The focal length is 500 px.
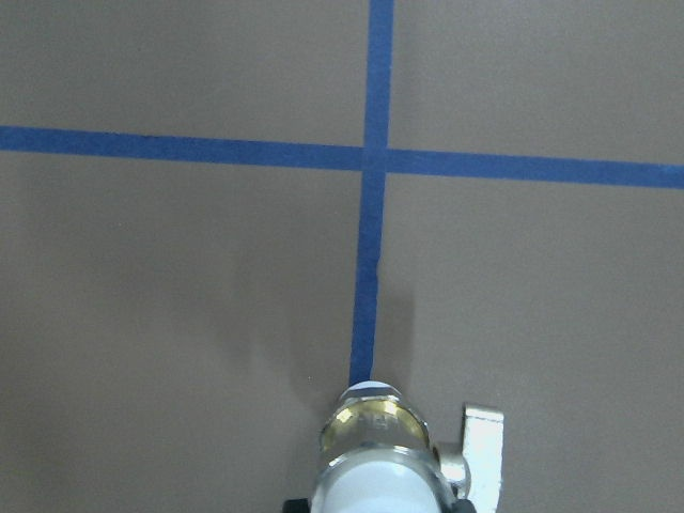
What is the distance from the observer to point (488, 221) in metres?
0.21

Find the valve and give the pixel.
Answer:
[373,454]

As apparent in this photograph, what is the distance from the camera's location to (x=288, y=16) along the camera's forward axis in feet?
0.65

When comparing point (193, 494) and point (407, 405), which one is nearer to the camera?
point (407, 405)

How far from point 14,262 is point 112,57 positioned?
95mm

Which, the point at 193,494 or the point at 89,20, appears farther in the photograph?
the point at 193,494

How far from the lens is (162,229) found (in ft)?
0.68

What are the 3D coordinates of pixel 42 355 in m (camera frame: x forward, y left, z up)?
(0.213, 0.129, -0.042)

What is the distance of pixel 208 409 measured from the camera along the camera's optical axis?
217 mm

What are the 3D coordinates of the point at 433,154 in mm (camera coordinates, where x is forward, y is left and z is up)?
(205, -38, 43)

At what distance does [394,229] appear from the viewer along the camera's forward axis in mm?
209

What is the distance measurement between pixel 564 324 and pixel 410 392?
0.07 metres

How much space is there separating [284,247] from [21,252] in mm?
110

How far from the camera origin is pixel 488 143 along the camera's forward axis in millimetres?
205

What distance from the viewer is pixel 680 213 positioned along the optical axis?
0.686ft

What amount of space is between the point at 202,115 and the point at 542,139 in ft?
0.46

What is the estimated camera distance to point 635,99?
0.20 metres
